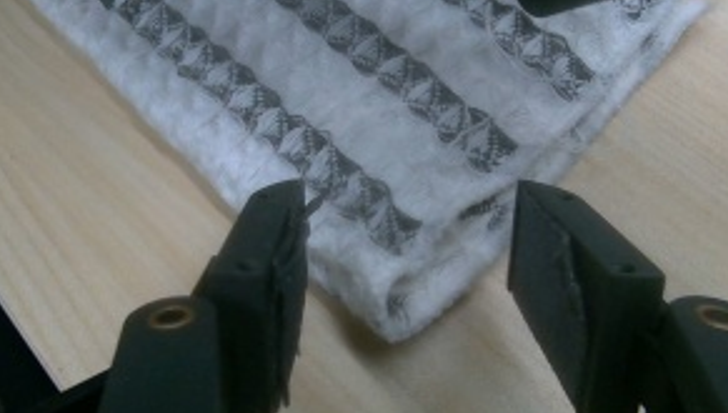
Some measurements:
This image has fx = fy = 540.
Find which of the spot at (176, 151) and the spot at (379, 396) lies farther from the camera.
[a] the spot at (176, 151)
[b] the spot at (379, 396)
a
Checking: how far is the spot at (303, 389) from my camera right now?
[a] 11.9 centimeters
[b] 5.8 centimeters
a
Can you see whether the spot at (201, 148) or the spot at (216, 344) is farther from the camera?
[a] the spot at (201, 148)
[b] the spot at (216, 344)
a
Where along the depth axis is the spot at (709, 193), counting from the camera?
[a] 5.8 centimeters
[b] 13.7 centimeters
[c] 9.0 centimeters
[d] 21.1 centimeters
b
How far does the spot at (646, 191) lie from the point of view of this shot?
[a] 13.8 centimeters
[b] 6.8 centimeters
a
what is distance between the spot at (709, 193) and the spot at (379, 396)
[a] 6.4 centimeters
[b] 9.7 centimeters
b
